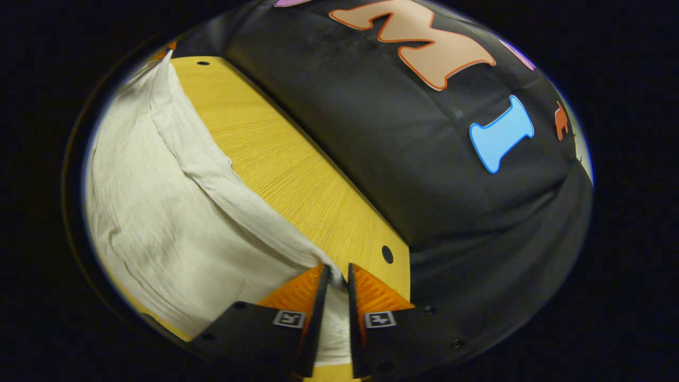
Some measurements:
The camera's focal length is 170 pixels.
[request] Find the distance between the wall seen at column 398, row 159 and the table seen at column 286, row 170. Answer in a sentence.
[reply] Going straight from the wall seen at column 398, row 159 to the table seen at column 286, row 170 covers 9.3 inches.
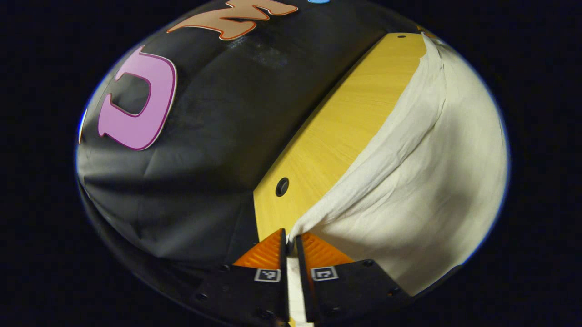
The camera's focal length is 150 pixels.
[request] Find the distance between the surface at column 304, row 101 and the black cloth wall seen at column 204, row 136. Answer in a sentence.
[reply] Going straight from the surface at column 304, row 101 to the black cloth wall seen at column 204, row 136 covers 11.0 inches.
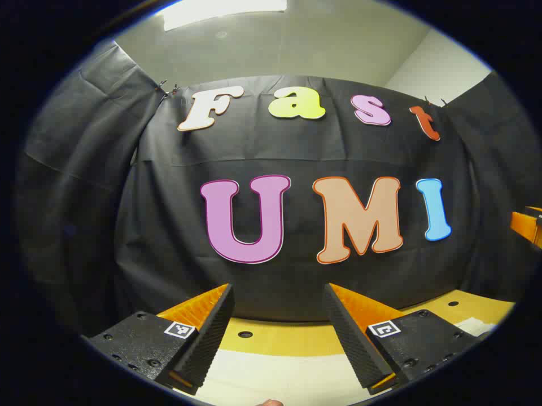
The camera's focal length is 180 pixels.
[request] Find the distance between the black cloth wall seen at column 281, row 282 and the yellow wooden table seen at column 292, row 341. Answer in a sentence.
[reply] Going straight from the black cloth wall seen at column 281, row 282 to the yellow wooden table seen at column 292, row 341 covers 9.6 inches.
